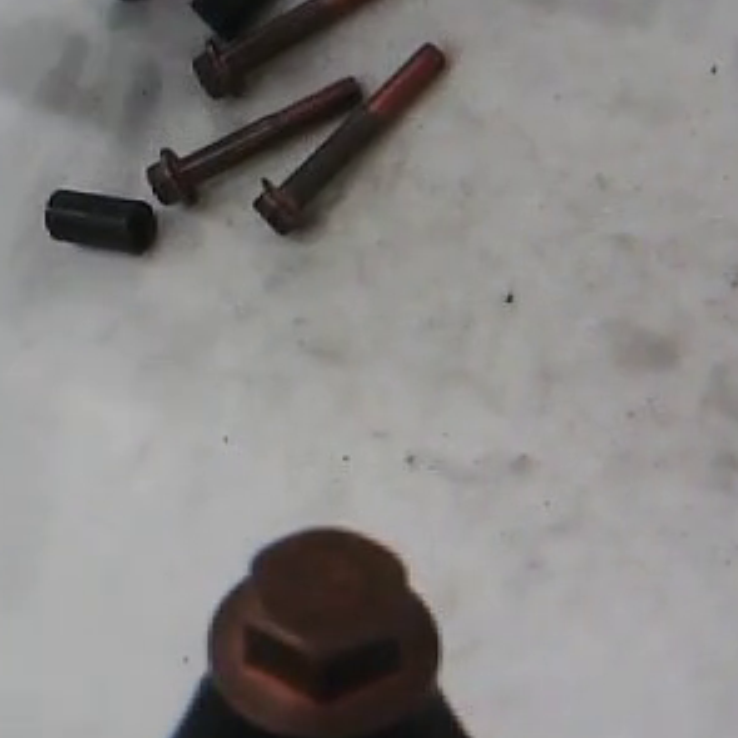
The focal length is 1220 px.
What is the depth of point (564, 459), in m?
0.339
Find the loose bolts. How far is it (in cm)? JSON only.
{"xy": [273, 138], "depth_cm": 39.1}
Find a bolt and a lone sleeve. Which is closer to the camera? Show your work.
Bolt: at (326, 631), depth ≈ 10.1 cm
Lone sleeve: at (98, 223), depth ≈ 39.9 cm
Comparison: 10.1 < 39.9
Answer: bolt
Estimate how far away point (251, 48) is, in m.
0.393
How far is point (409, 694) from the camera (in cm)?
10.4
